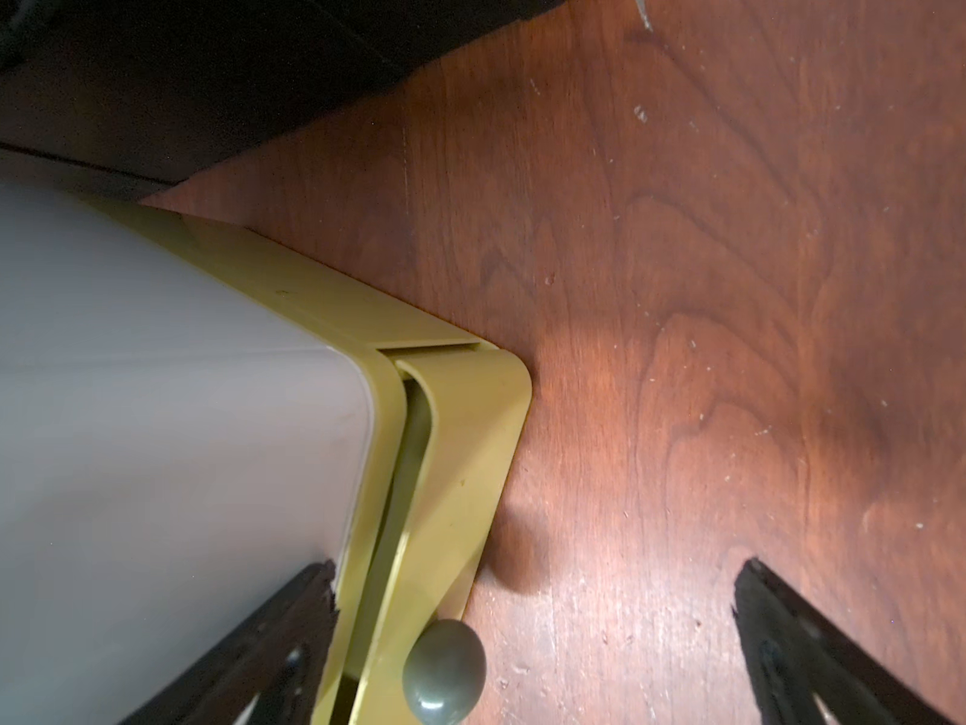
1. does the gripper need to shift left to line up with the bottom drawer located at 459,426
yes
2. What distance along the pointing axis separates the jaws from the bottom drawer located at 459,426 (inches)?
1.3 inches
